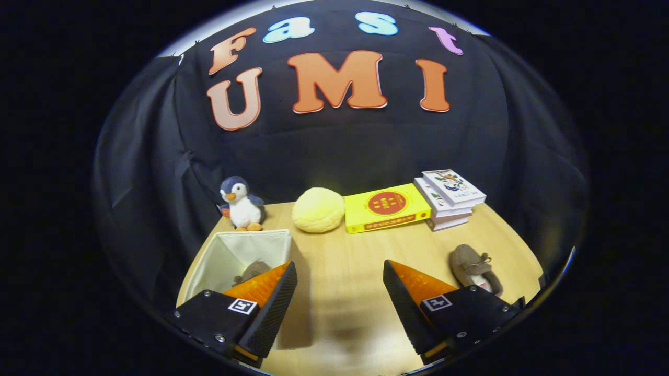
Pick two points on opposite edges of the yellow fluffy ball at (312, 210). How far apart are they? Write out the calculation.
Actual size ≈ 15.4 cm
Edge pixels: (292, 210), (344, 210)
Size in the image = 344 − 292 = 52 px
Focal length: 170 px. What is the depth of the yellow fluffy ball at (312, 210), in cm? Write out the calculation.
Depth = focal length × actual size / size in the image = 170 × 15.4 / 52 = 50.3 cm
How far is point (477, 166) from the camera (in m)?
0.713
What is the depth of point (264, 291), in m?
0.088
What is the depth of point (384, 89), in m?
0.542
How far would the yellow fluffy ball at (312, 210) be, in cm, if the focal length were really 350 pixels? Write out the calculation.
Depth = focal length × actual size / size in the image = 350 × 15.4 / 52 = 103.7 cm
